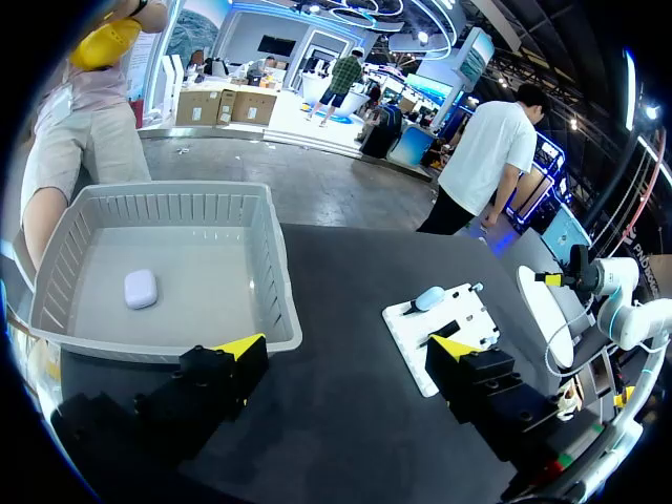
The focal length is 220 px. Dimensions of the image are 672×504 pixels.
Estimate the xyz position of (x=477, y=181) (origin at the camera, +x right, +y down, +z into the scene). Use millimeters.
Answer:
(594, -344, 833)

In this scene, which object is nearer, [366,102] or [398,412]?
[398,412]

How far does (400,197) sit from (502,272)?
2.009m

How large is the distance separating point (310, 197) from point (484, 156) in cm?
137.1

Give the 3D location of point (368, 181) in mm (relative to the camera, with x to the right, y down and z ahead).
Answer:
(259, -895, 2500)

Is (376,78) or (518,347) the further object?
(376,78)

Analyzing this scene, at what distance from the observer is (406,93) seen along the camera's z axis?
3.907m

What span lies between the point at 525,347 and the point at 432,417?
1.470 ft

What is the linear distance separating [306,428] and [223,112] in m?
3.051

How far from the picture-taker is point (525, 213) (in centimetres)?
365.0

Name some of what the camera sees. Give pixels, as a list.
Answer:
- pale case [142, 289]

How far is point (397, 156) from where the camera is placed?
3050 millimetres

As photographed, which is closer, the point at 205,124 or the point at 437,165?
the point at 205,124

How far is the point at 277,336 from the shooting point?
0.206m

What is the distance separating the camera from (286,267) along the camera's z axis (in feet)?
0.703

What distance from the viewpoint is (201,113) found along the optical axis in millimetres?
1840

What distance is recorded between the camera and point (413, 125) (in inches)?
102.05

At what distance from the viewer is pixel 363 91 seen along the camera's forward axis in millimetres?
3681
